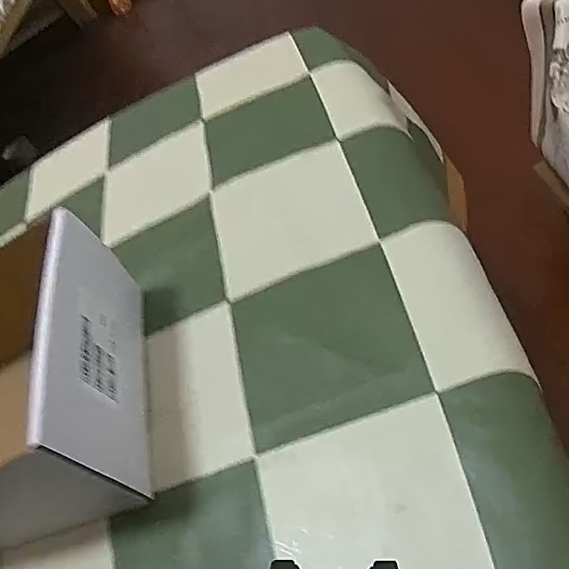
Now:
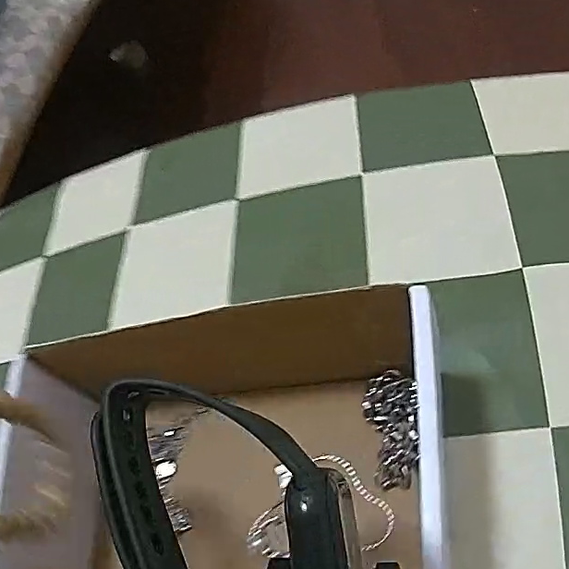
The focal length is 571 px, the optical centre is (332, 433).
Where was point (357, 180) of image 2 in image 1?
[103, 179]
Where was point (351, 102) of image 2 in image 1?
[107, 121]
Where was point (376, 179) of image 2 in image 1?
[116, 173]
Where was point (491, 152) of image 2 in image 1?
[201, 119]
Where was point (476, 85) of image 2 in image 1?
[199, 74]
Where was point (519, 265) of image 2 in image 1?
[208, 192]
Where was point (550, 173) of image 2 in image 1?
[249, 116]
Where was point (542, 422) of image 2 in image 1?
[222, 301]
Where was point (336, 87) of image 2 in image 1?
hidden
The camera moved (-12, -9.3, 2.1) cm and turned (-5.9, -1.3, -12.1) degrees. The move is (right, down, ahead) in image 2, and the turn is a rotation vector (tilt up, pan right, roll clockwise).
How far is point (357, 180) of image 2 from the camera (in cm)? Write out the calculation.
Same point in image 1: (103, 179)
Lens distortion: too large to triangulate
Depth by eye ≈ 29.9 cm
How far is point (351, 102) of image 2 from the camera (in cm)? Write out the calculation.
Same point in image 1: (107, 121)
Lens distortion: too large to triangulate
Depth by eye ≈ 32.2 cm
